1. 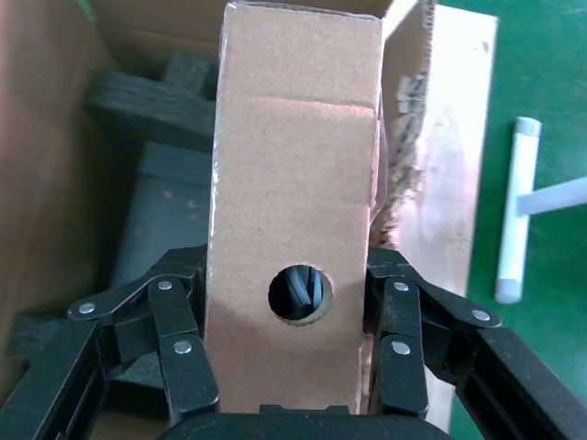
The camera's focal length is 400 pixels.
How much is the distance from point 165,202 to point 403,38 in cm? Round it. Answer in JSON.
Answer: {"result_cm": 30}
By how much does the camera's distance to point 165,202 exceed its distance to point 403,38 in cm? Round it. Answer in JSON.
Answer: {"result_cm": 15}
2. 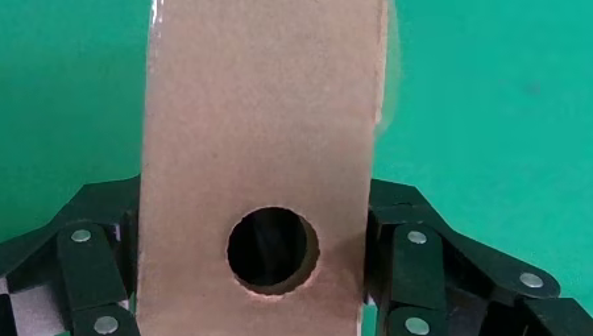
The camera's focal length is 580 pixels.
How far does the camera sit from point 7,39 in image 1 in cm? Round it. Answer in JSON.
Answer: {"result_cm": 28}
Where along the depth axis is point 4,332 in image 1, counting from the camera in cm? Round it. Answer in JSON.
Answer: {"result_cm": 35}
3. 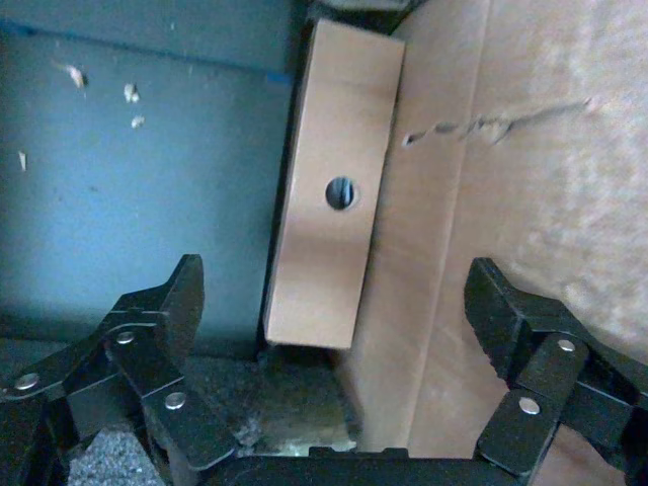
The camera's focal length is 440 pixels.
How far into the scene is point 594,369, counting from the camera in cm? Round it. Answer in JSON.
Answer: {"result_cm": 10}
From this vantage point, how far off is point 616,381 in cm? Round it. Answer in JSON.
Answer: {"result_cm": 10}
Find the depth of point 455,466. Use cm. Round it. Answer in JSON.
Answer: {"result_cm": 7}
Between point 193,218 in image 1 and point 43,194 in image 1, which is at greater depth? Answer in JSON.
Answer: {"result": "point 193,218 in image 1"}
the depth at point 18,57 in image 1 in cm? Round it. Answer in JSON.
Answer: {"result_cm": 30}
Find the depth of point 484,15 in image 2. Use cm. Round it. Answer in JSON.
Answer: {"result_cm": 44}
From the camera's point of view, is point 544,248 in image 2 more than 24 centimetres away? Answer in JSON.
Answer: {"result": true}
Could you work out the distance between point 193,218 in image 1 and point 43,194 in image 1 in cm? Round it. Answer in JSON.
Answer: {"result_cm": 16}
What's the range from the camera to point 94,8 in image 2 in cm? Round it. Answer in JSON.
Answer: {"result_cm": 40}
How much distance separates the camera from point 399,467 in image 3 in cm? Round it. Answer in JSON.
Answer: {"result_cm": 7}
